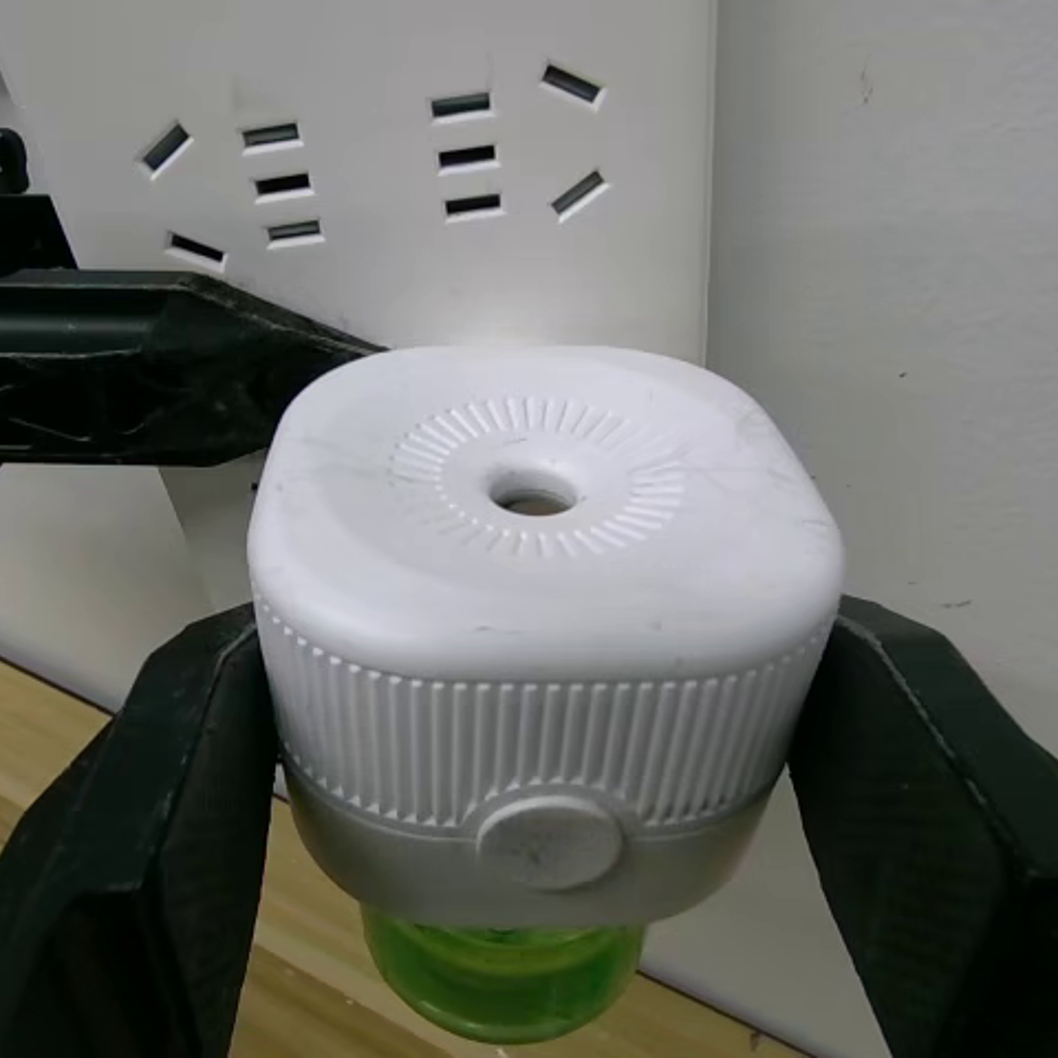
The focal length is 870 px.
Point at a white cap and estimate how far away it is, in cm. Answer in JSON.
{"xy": [545, 571], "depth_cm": 7.4}
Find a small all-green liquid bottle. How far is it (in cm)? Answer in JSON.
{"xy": [497, 986], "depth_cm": 10.3}
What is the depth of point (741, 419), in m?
0.096
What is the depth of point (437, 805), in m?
0.076
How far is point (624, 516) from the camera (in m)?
0.082
